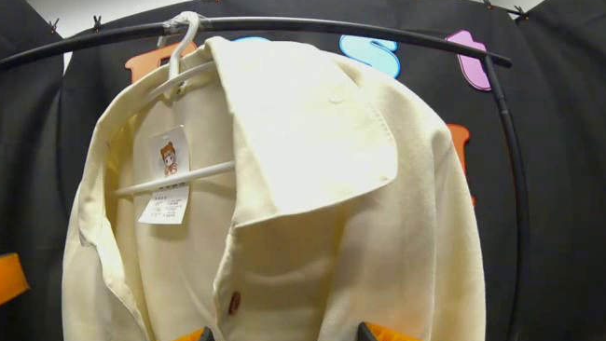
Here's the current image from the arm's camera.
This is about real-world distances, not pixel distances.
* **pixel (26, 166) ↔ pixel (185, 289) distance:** 99.6 centimeters
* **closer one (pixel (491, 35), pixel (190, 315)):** pixel (190, 315)
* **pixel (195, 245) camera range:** 22.6 centimeters
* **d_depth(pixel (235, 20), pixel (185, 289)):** 6.5 centimeters
